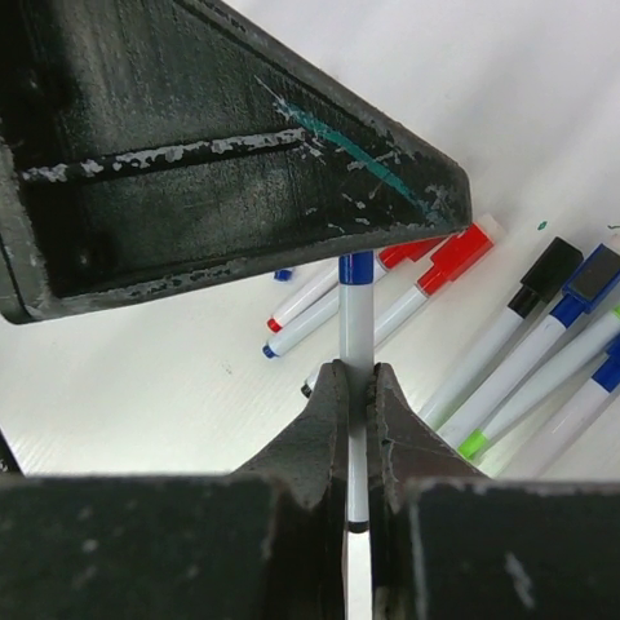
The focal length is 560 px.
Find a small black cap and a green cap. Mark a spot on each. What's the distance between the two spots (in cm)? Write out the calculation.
Small black cap: at (557, 264), depth: about 21.4 cm
Green cap: at (473, 444), depth: about 21.6 cm
Offset in the image plane: about 7.7 cm
Depth offset = 21.6 - 21.4 = 0.2 cm
Straight-line distance = sqrt(offset in the image plane^2 + depth offset^2) = sqrt(7.7^2 + 0.2^2) = 7.7 cm
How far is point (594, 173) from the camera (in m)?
0.23
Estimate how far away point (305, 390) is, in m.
0.25
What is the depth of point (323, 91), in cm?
10.4
